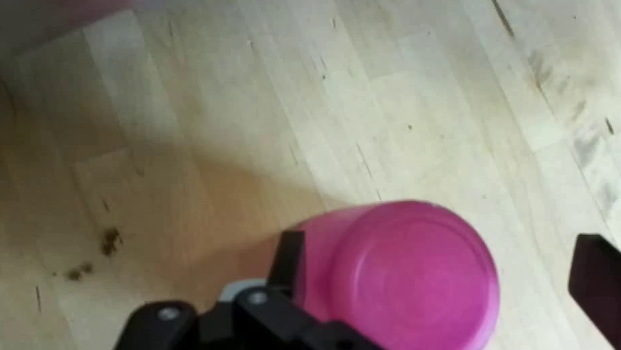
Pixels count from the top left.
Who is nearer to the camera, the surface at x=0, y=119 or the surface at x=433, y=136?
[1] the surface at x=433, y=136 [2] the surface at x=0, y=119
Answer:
2
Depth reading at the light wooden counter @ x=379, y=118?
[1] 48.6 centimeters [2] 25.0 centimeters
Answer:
2
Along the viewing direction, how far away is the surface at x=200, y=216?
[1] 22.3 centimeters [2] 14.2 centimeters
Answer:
1
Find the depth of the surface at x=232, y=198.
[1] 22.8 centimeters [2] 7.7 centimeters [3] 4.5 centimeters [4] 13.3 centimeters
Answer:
1
